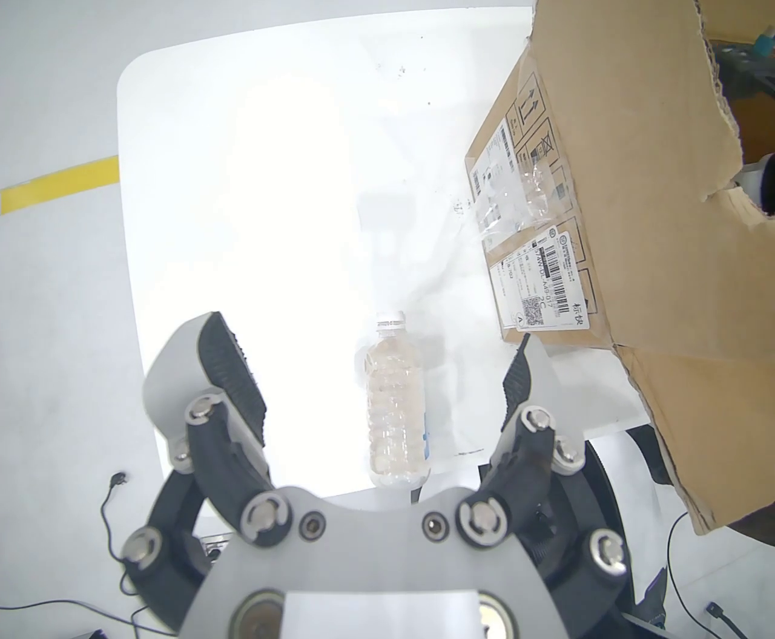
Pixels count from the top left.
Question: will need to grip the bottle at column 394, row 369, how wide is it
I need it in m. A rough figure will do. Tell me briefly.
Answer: The real-world width of the bottle at column 394, row 369 is close to 0.06 meters.

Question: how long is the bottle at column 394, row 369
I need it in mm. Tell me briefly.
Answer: The length of the bottle at column 394, row 369 is about 174 millimeters.

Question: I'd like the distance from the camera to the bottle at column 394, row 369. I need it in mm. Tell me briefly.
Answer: The range from the camera to the bottle at column 394, row 369 is 308 millimeters.

